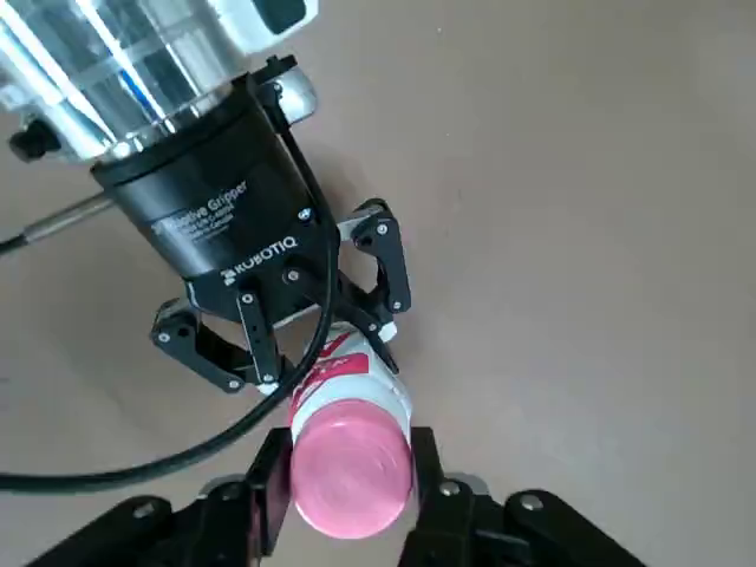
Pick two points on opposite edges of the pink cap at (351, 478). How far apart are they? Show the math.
Real span ≈ 4.0 cm
Edge pixels: (351, 399), (351, 538)
Span in pixels = 538 - 399 = 139 px
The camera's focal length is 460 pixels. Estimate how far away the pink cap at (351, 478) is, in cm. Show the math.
Distance from the camera = focal length * real span / span in pixels = 460 * 4.0 / 139 = 13.2 cm
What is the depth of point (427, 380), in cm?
34.1
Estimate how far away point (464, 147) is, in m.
0.34
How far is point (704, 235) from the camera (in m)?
0.35
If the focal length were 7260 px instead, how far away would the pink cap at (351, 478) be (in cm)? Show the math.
Distance from the camera = focal length * real span / span in pixels = 7260 * 4.0 / 139 = 208.9 cm
